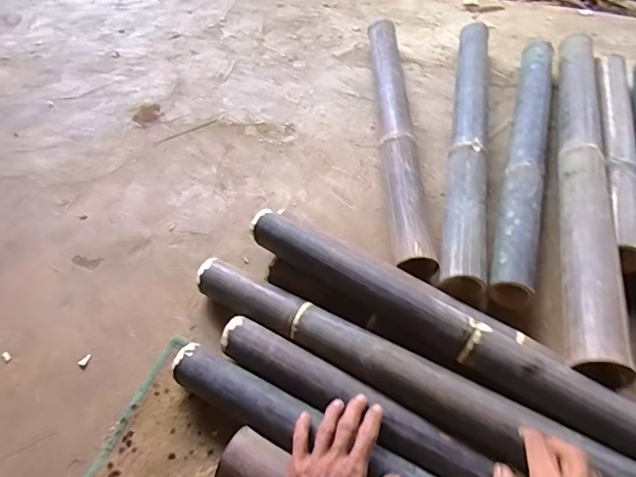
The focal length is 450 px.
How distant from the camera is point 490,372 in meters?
0.57

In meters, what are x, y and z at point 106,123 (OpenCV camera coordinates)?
(-0.476, -0.260, 1.008)

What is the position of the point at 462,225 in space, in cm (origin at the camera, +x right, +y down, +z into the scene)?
(23.6, -2.2, 73.2)

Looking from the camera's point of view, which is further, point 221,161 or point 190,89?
point 190,89

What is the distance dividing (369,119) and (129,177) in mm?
535

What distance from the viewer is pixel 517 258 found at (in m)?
0.70

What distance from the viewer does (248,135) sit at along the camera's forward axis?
38.66 inches

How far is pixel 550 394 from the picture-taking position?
53.5cm

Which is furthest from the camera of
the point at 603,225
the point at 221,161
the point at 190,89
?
the point at 190,89

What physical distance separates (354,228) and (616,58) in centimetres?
76.8

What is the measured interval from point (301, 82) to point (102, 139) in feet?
1.57

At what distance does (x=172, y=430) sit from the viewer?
2.040 feet

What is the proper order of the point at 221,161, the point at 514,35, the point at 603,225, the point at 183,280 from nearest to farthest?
the point at 603,225 → the point at 183,280 → the point at 221,161 → the point at 514,35

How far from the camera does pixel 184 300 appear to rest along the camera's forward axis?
74.2 centimetres

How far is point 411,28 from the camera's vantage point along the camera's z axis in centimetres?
124.8

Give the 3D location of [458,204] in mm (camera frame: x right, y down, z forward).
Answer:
(241, -58, 765)

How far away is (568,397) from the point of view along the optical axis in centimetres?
52.7

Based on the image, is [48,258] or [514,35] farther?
[514,35]

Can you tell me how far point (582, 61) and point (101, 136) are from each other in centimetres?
109.3

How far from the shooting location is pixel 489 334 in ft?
1.89

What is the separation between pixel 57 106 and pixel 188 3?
54.7 centimetres

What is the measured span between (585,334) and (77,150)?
38.62 inches

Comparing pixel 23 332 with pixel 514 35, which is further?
pixel 514 35
